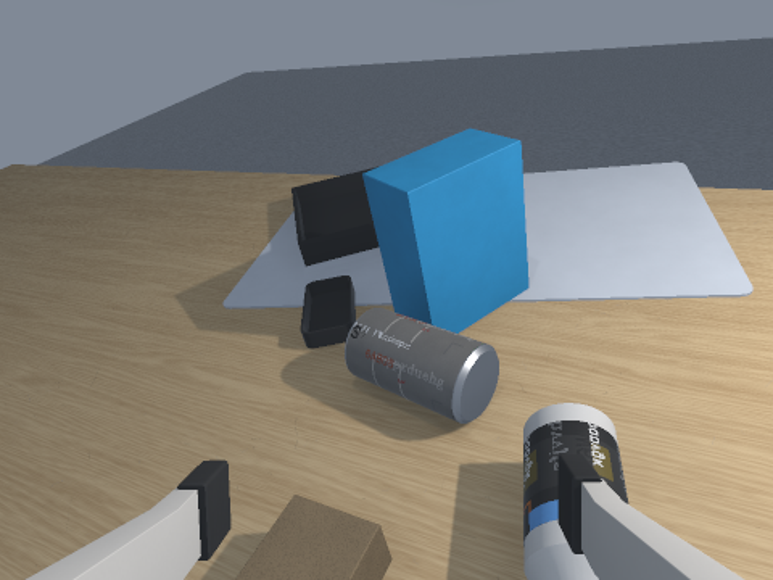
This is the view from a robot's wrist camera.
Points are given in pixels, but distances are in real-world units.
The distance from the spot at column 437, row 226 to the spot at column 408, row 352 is 4.3 inches.
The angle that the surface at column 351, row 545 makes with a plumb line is 90°.
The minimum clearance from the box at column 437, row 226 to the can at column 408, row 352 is 0.6 inches.
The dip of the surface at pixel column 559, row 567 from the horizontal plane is 43°.
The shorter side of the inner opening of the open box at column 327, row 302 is 1.9 inches.
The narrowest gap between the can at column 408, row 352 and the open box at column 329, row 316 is 1.8 inches.
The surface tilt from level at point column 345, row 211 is 0°.
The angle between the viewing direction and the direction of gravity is 57°.
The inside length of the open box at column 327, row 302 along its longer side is 3.6 inches.
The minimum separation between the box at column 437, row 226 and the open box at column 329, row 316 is 1.7 inches.
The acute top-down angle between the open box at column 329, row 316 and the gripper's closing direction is 84°.
